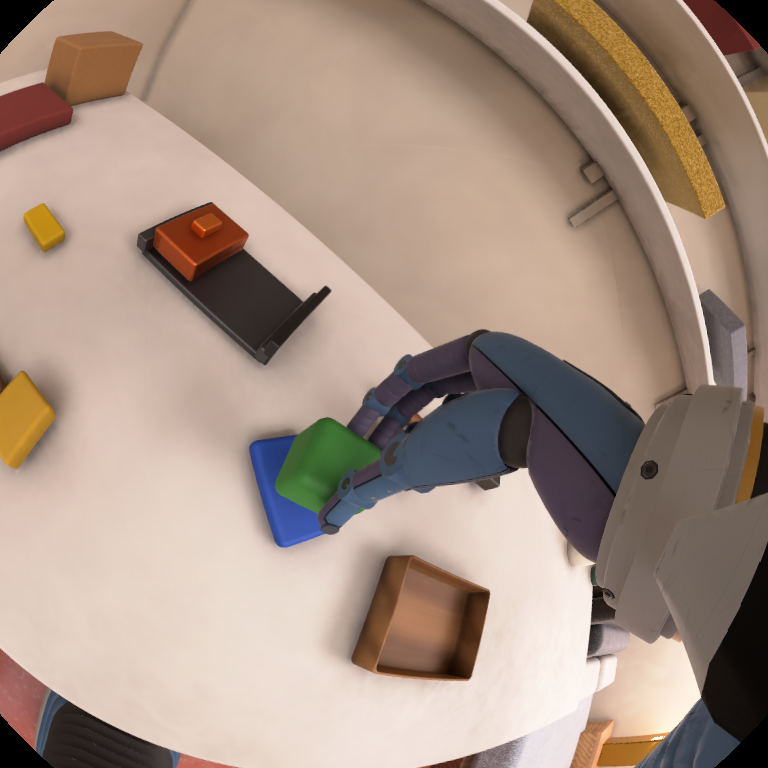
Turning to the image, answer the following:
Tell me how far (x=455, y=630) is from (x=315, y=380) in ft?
1.114

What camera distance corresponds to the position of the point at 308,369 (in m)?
0.312

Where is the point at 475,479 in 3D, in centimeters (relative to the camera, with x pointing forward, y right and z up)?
(9.6, 3.1, -3.2)

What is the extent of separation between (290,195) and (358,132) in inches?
11.53

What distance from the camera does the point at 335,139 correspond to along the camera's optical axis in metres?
0.641

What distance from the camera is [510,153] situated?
1.823 feet

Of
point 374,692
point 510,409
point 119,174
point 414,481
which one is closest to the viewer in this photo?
point 510,409

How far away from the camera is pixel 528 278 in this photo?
76.8 centimetres

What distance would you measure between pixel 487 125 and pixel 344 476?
81.6 cm

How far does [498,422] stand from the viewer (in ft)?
0.272

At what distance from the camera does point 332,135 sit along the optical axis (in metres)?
0.634

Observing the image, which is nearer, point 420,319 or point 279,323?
point 279,323

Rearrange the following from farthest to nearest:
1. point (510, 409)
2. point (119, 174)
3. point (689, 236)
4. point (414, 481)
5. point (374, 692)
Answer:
point (689, 236), point (119, 174), point (374, 692), point (414, 481), point (510, 409)

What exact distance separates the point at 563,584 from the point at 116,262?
91.7cm

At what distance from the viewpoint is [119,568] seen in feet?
0.408

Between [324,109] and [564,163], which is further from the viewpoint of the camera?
[324,109]

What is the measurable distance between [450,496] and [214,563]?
0.957 feet

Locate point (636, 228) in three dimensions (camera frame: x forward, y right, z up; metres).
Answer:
(0.527, 0.657, 0.404)

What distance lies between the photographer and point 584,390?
0.070m

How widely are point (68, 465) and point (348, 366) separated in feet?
0.983

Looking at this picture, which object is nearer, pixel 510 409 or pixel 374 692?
pixel 510 409

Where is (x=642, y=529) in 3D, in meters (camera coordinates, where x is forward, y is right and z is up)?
(0.038, 0.049, -0.027)

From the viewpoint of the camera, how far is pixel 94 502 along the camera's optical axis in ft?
0.432
